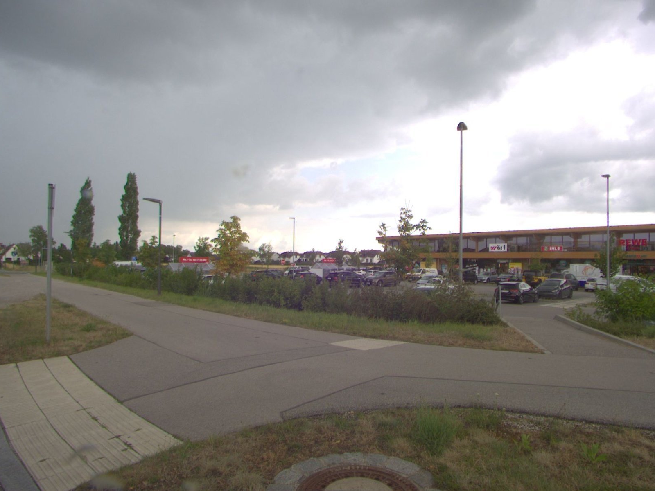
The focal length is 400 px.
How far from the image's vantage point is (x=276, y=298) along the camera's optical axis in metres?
15.1

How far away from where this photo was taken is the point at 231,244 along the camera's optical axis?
24185mm

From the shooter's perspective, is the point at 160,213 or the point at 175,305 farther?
the point at 160,213

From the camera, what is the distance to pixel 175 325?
355 inches

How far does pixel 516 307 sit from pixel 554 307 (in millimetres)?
2827

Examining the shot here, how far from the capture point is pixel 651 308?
10.8 m

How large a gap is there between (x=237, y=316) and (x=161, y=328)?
8.85 feet

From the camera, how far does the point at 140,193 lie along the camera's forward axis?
2994 inches

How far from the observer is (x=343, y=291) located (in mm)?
15381

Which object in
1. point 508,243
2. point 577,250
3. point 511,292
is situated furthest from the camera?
point 508,243

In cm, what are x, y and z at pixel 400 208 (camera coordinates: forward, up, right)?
(1530, 134, 281)

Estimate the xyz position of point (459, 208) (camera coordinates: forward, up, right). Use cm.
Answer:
(1696, 152, 562)

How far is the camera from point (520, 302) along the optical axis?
85.6ft

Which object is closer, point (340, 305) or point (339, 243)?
point (340, 305)

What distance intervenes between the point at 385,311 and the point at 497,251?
5962cm

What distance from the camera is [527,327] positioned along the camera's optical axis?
1010cm

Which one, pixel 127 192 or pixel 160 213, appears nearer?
pixel 160 213

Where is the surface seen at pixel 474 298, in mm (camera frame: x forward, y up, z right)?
(10554, -1344, 3904)

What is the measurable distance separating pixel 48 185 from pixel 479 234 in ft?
247

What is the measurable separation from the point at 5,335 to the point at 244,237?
17335mm

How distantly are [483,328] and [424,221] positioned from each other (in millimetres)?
6701

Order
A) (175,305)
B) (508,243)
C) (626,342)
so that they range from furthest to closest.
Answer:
(508,243), (175,305), (626,342)

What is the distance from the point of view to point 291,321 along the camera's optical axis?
9.66 metres
